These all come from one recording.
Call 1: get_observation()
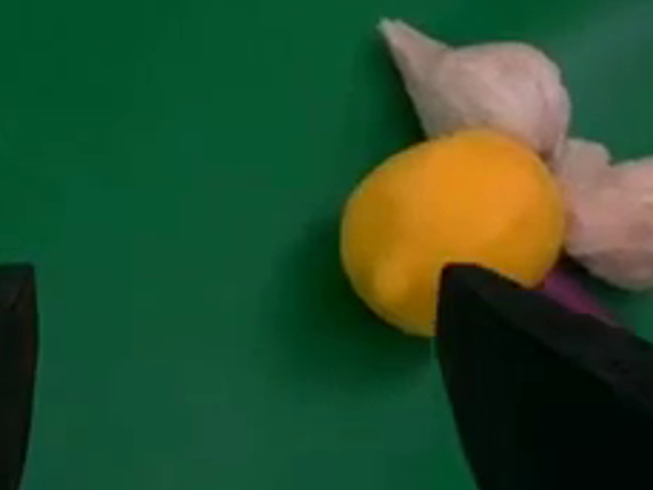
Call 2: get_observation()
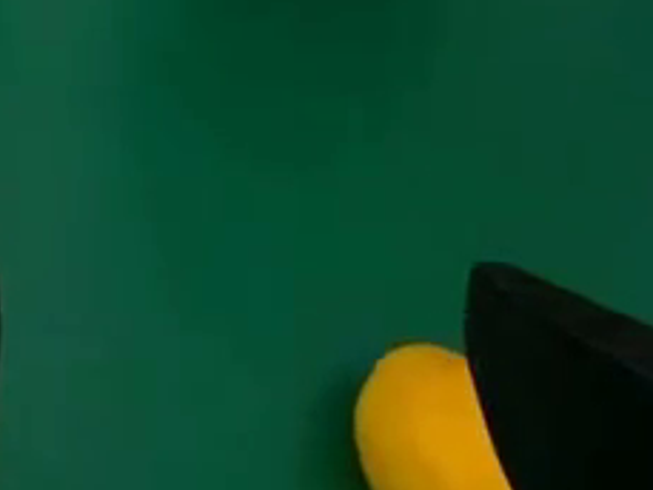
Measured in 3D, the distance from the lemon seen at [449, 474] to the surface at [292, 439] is 5 centimetres.
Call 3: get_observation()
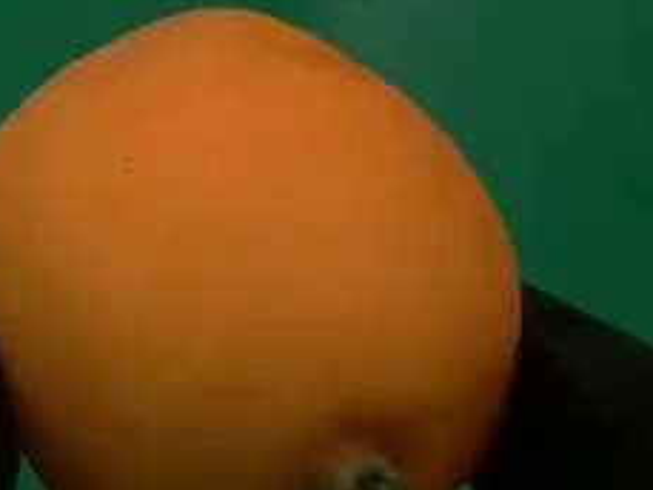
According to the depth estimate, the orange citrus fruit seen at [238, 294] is 8 centimetres from the camera.
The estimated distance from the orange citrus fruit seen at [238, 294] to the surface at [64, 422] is 2 centimetres.
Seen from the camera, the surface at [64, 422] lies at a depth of 8 centimetres.
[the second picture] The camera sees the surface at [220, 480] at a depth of 27 centimetres.
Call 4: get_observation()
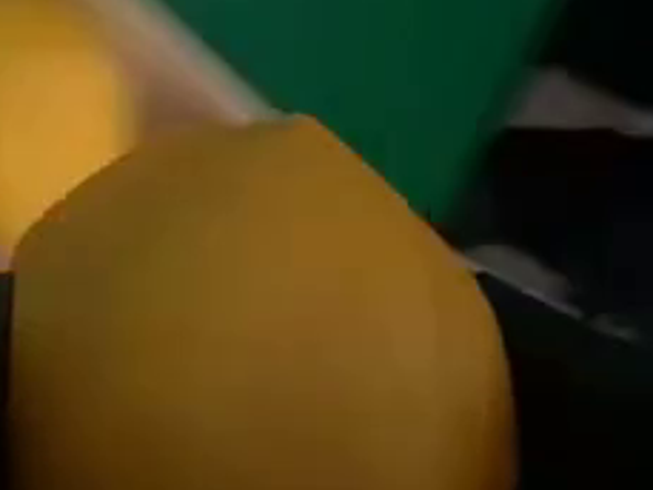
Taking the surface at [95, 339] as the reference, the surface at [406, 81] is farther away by 29 centimetres.
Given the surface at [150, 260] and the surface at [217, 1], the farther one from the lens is the surface at [217, 1].
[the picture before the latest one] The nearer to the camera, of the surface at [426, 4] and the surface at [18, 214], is the surface at [18, 214].
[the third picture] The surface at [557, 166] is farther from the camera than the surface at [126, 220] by 35 centimetres.
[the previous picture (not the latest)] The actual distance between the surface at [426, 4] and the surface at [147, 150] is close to 37 centimetres.
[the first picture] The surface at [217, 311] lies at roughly 24 centimetres from the camera.
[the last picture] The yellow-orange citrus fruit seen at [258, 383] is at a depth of 7 centimetres.
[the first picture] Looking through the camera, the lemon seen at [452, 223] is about 23 centimetres away.
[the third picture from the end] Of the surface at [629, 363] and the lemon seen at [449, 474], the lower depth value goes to the surface at [629, 363].
